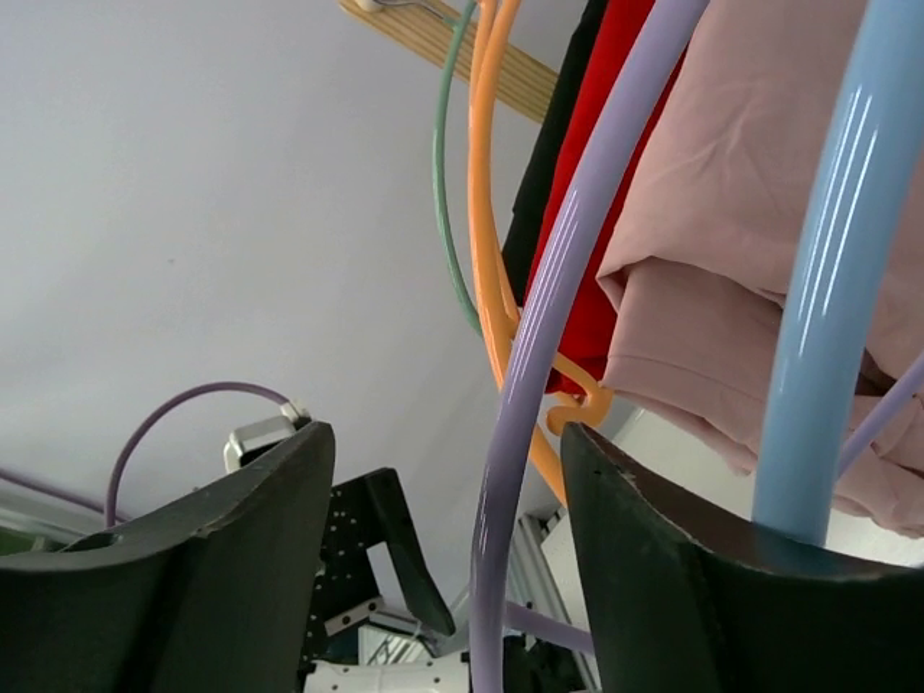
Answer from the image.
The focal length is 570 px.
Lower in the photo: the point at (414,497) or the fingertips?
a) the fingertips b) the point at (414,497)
b
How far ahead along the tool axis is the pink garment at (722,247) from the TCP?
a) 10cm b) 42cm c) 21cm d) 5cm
a
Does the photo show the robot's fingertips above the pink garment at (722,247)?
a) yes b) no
b
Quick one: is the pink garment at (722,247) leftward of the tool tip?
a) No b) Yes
a
